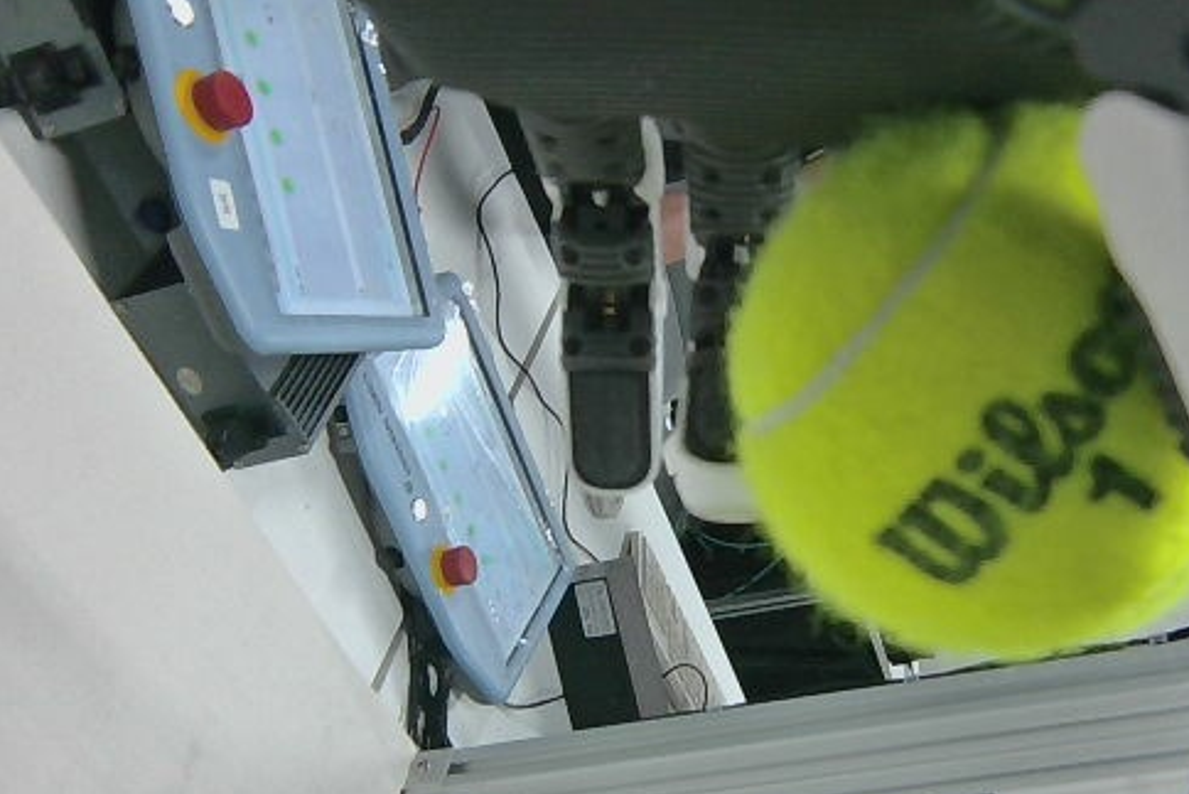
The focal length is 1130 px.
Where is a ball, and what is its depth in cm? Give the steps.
Pixel: (978, 392)
Opposite edges: (858, 137), (1038, 658)
Size in pixels = sqrt((1038 - 858)**2 + (658 - 137)**2) = 551 px
Actual size ~ 5.1 cm
Depth = focal length * actual size / size in pixels = 1130 * 5.1 / 551 = 10.5 cm
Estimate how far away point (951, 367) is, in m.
0.10
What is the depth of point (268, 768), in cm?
50.4
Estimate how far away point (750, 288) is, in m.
0.11
